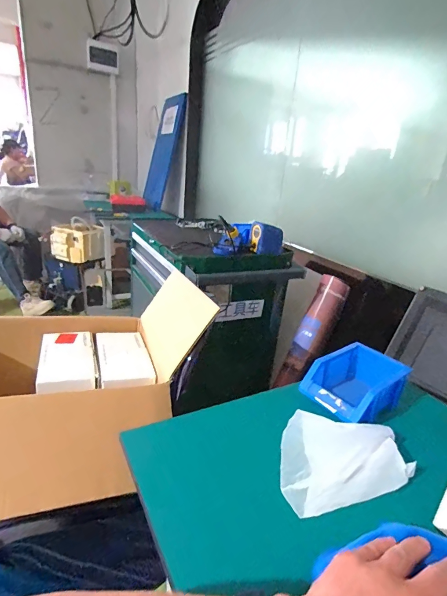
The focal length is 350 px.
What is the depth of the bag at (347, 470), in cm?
50.4
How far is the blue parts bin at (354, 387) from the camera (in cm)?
63.2
